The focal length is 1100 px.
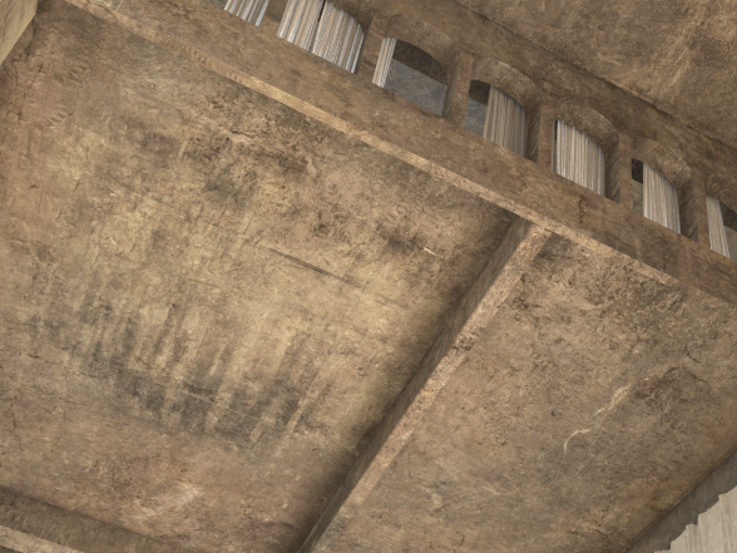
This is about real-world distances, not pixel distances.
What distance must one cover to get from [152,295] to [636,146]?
5.14 m

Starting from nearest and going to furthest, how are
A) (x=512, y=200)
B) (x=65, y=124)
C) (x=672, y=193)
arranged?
1. (x=512, y=200)
2. (x=65, y=124)
3. (x=672, y=193)

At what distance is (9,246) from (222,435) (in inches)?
122

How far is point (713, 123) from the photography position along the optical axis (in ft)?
39.1

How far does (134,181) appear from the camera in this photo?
10742 mm

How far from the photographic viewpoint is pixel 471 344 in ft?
35.0

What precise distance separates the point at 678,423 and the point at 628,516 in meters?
1.69

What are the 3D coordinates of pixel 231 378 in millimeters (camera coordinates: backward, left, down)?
(-12218, 1497, 1112)

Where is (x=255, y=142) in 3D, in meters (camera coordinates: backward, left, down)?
(-10.27, 0.99, -1.15)

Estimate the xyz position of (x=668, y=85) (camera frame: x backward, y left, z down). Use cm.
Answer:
(-1174, -312, -196)

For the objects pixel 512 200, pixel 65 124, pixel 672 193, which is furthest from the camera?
pixel 672 193

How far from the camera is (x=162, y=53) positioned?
9867 mm

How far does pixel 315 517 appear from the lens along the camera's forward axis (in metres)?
13.6

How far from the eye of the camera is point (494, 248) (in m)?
10.6

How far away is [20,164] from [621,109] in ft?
19.1

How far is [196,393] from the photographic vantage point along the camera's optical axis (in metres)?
12.5

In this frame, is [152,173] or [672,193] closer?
[152,173]

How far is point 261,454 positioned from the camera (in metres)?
13.0

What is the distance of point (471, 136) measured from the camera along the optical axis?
9972 mm

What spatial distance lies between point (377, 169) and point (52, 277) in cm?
370

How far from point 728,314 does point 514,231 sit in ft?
6.90

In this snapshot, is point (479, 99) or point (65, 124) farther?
point (479, 99)

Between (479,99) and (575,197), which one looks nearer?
(575,197)
